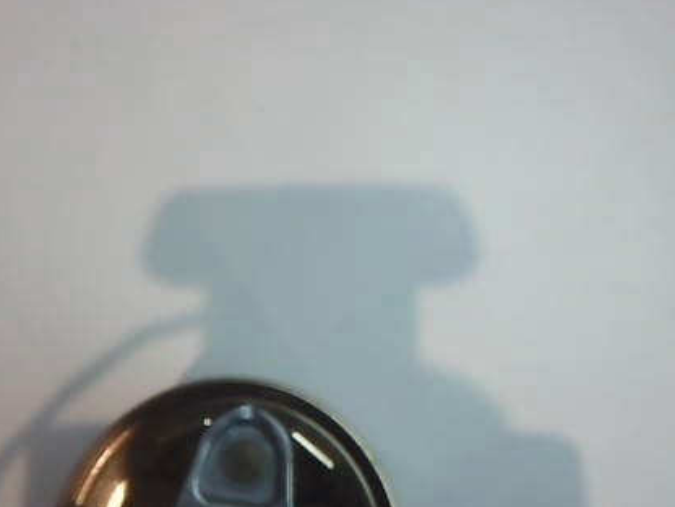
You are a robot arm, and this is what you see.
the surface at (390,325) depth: 18.9 centimeters
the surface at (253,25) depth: 21.0 centimeters
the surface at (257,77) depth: 20.6 centimeters
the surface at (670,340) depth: 18.6 centimeters
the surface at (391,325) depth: 18.9 centimeters
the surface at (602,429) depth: 18.2 centimeters
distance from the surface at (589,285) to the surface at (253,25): 11.5 centimeters
